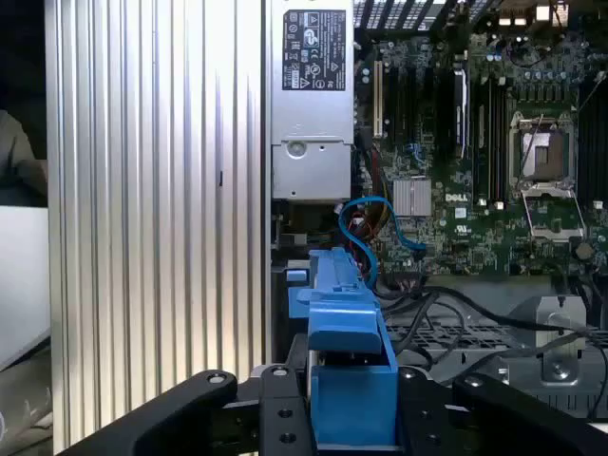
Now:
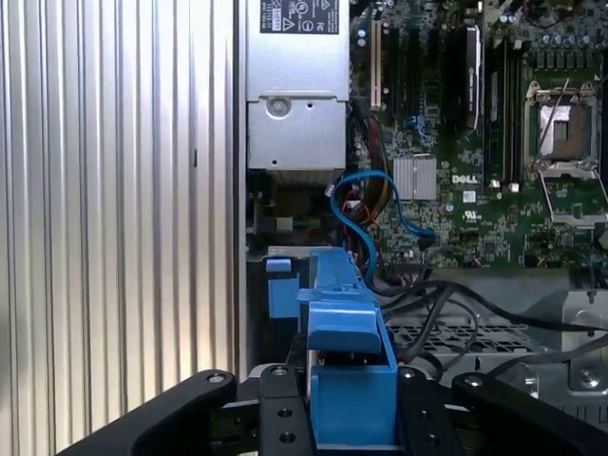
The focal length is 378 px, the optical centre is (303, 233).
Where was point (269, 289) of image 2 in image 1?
[289, 295]
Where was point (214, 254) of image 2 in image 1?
[237, 262]
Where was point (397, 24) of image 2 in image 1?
[397, 63]
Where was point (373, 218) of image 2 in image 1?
[375, 234]
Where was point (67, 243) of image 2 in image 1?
[111, 253]
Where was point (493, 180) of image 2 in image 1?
[480, 199]
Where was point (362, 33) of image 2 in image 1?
[366, 72]
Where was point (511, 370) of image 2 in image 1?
[490, 362]
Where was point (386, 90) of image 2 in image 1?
[387, 121]
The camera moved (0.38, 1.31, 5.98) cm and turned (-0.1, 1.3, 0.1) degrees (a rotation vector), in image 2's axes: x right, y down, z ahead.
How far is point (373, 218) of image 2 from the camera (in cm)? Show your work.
Same point in image 1: (375, 234)
Lens distortion: small
Without the rotation = (375, 234) rotated by (0.1, -1.3, -0.1) degrees = (366, 233)
Shift in y = 233 - 218 = 15 px
Pixels from centre = 233 - 233 = 0 px
Depth = (focal length * move down - pixels from centre * move ahead) / shift = (378 * 1.31 - 0 * 5.98) / 15 = (495.18 - 0) / 15 = 495.18 / 15 = 33.0 cm
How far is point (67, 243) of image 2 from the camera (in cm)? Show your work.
Same point in image 1: (111, 253)
Lens distortion: small
Without the rotation = (111, 253) rotated by (0.1, -1.3, -0.1) degrees = (100, 253)
Shift in x = 100 - 67 = 33 px
Pixels from centre = 100 - 303 = -203 px
Depth = (focal length * move right - pixels from centre * move ahead) / shift = (378 * 0.38 - (-203) * 5.98) / 33 = (143.64 - (-1213.94)) / 33 = 1357.58 / 33 = 41.1 cm
